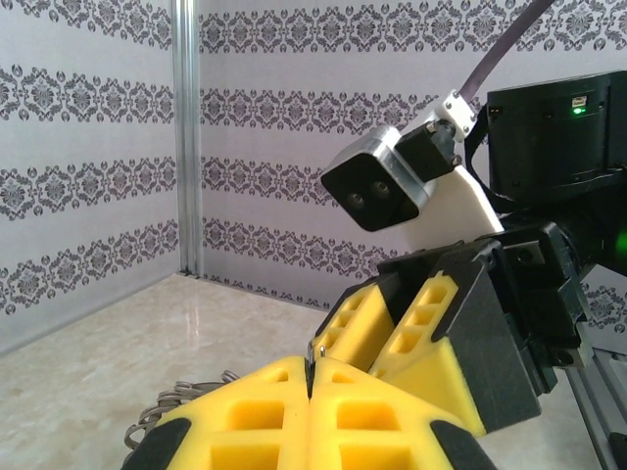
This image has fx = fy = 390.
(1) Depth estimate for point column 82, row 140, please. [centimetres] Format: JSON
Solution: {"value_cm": 60.7}
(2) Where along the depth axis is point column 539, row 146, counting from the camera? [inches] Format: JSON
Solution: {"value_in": 7.4}
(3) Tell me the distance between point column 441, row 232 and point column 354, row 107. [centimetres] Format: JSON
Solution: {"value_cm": 52.5}
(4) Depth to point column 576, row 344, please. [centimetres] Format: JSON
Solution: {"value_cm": 15.1}
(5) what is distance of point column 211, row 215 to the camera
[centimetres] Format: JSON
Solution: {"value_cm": 84.2}
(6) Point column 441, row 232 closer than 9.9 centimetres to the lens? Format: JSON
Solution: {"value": false}
